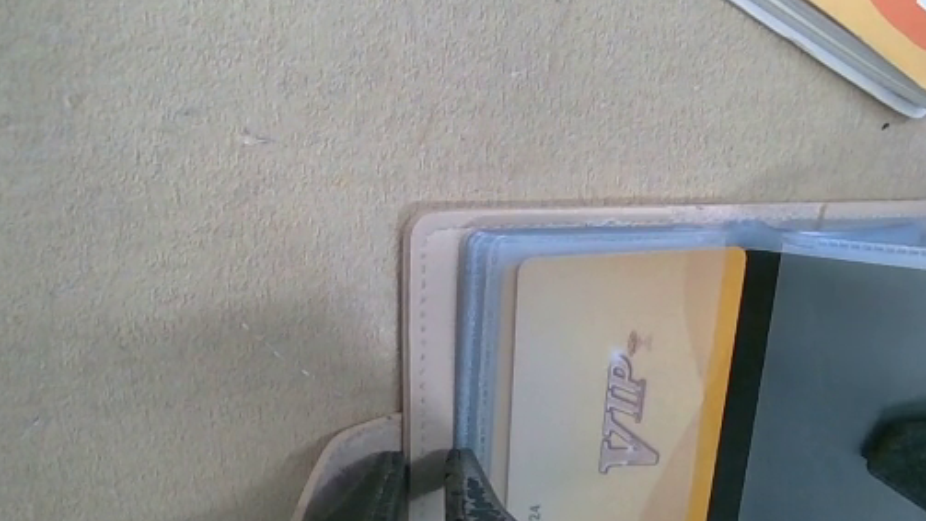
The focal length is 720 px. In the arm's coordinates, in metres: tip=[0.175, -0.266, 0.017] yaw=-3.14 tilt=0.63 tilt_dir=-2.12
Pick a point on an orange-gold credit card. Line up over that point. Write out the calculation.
Orange-gold credit card: pixel (623, 337)
Where the gripper would land: (417, 453)
Error right in the picture ≈ 0.043 m
Error up in the picture ≈ 0.024 m
Picture right, in the arm's axes = (cos(yaw), sin(yaw)) = (cos(-3.14), sin(-3.14)) = (-1.000, -0.002)
Picture up, in the arm's axes = (-sin(yaw), cos(yaw)) = (0.002, -1.000)
Move = error right × picture right + error up × picture up = 0.043 × (-1.000, -0.002) + 0.024 × (0.002, -1.000) = (-0.043, -0.024) m
Goal = tip + move = (0.175, -0.266) + (-0.043, -0.024) = (0.132, -0.290) m
Distance to move = √((-0.043)² + (-0.024)²) = 0.049 m
Lined up to begin with (within 0.02 m)? 0.049 ≥ 0.02, so no
